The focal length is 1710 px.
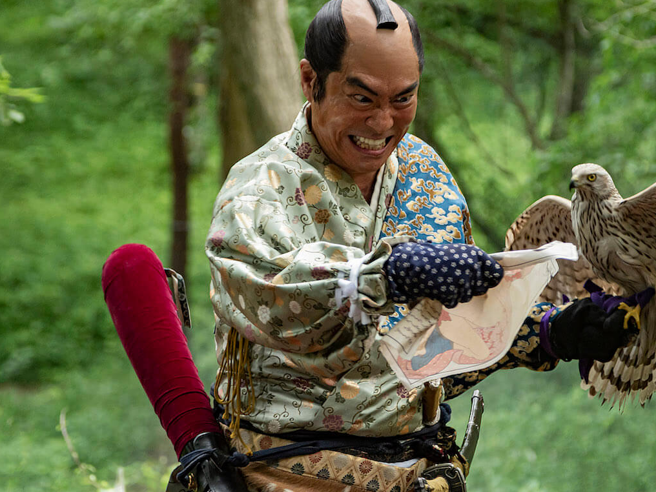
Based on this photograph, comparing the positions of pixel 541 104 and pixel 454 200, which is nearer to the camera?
pixel 454 200

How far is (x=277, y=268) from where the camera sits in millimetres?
3119

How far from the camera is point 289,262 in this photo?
3107 mm

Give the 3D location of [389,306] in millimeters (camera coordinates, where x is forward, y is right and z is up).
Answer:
(2923, 106, -103)

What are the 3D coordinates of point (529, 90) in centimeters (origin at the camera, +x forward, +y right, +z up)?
(1975, 234, 180)

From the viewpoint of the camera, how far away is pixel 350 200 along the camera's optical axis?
380 cm

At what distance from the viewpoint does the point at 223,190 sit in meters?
3.64

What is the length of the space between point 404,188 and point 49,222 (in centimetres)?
1887

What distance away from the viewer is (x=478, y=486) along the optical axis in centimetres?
980

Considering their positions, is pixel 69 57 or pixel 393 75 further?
pixel 69 57

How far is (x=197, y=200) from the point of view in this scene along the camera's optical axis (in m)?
24.6

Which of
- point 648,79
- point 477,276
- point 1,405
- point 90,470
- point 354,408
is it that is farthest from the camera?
point 1,405

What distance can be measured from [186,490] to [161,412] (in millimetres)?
203

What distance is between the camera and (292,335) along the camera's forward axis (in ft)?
9.99

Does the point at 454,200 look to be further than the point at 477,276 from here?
Yes

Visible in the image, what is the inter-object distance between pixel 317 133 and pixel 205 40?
1165 centimetres

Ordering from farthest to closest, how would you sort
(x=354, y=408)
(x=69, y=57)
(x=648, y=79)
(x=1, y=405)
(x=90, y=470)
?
(x=69, y=57), (x=1, y=405), (x=648, y=79), (x=90, y=470), (x=354, y=408)

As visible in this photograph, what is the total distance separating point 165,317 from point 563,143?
8.68 metres

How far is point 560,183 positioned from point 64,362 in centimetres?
750

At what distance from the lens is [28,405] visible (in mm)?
15897

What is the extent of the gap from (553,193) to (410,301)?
9.92m

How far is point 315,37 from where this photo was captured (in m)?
3.60

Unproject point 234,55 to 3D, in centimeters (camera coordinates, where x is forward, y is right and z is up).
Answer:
(940, -52, 105)
